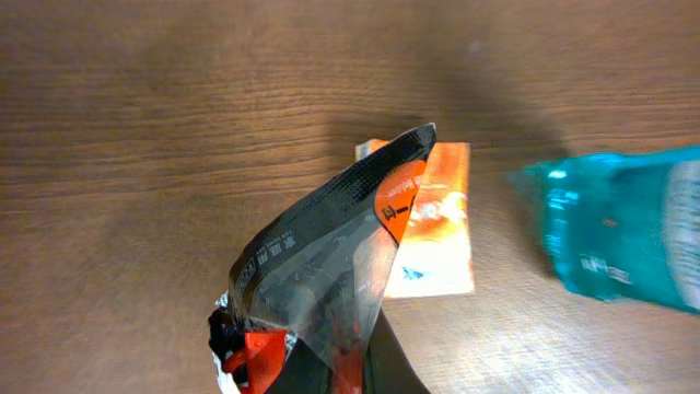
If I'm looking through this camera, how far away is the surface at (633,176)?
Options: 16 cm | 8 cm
16 cm
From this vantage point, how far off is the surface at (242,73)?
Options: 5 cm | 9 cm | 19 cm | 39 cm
19 cm
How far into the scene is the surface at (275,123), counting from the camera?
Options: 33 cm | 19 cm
19 cm
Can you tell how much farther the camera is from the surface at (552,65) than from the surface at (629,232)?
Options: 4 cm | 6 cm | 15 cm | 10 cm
6 cm
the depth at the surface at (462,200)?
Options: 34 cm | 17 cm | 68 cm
17 cm
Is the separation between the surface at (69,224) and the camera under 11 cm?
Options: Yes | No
No
